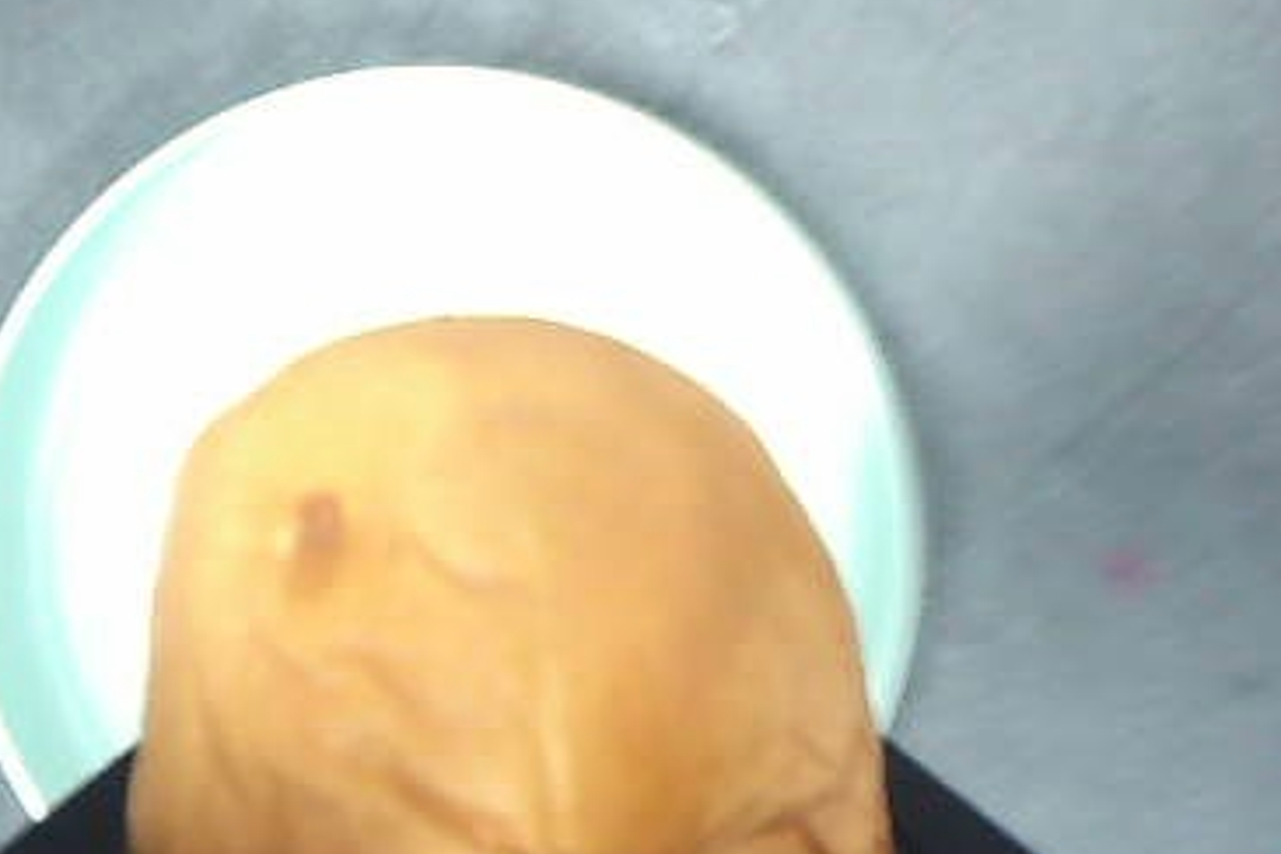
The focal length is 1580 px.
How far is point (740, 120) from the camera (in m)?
0.372
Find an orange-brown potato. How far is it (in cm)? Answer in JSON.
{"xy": [509, 775], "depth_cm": 8.5}
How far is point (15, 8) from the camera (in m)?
0.366
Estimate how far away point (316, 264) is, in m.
0.351
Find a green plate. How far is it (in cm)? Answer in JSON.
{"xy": [106, 372], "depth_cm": 34.1}
